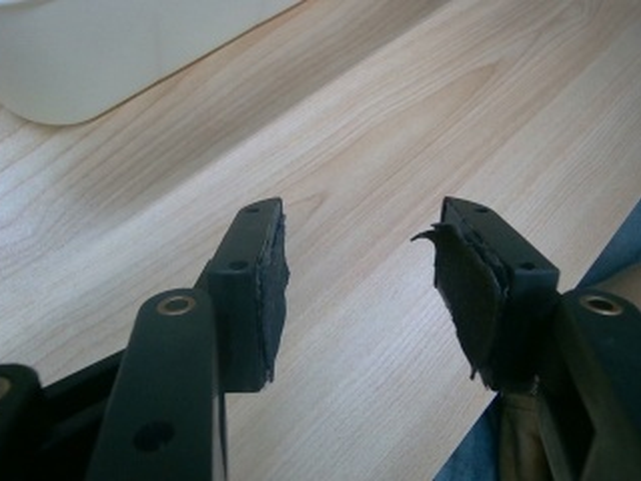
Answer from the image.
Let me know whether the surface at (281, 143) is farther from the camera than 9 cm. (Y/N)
Y
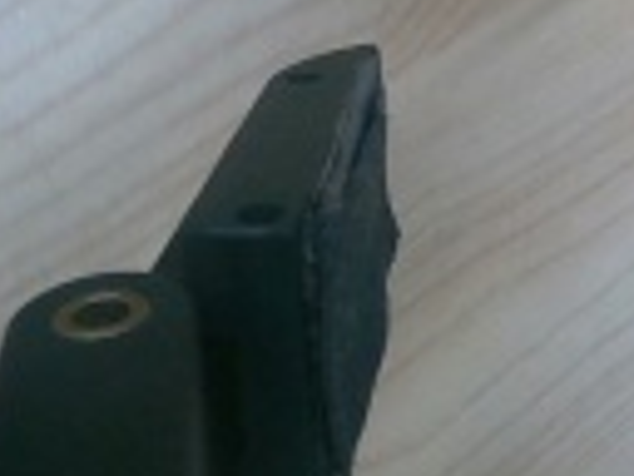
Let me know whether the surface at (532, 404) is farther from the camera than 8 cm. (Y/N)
Y
